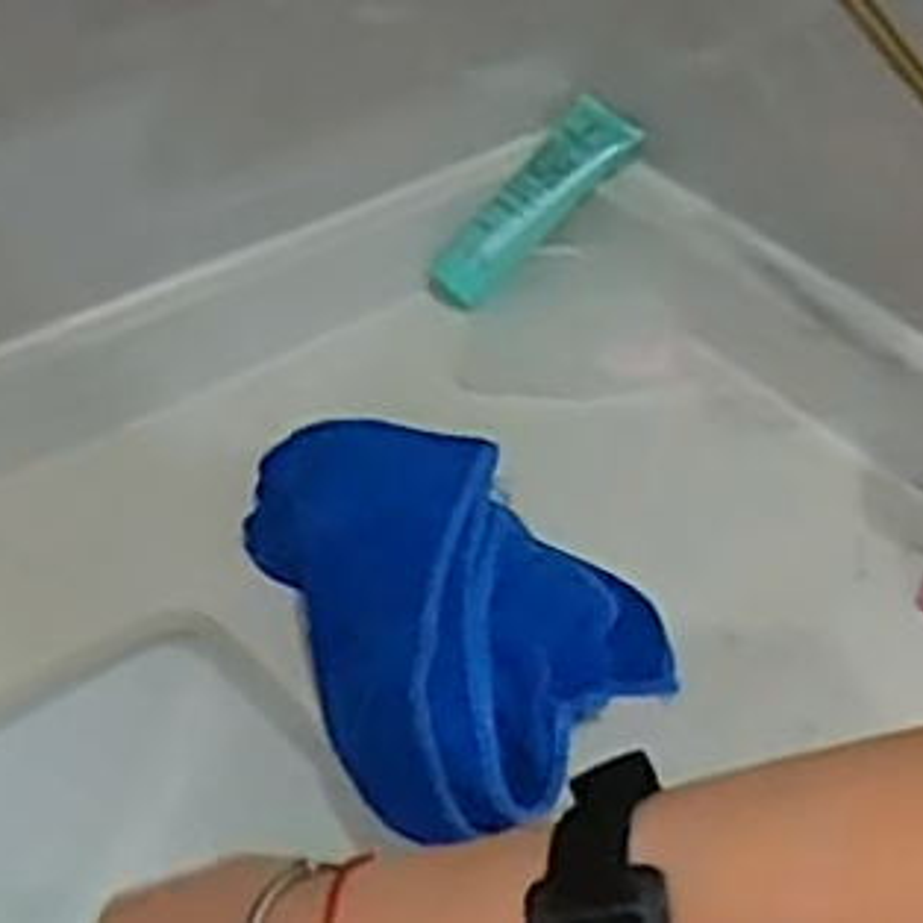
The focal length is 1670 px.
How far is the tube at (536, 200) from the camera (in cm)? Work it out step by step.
Edge pixels: (617, 112), (450, 302)
Physical span ≈ 12.4 cm
Apparent span = √((617 − 450)² + (302 − 112)²) = 253 px
Depth = focal length × physical span ÷ apparent span = 1670 × 12.4 ÷ 253 = 81.8 cm
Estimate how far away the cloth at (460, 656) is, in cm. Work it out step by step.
Edge pixels: (260, 460), (565, 780)
Physical span ≈ 16.7 cm
Apparent span = √((565 − 260)² + (780 − 460)²) = 442 px
Depth = focal length × physical span ÷ apparent span = 1670 × 16.7 ÷ 442 = 63.1 cm
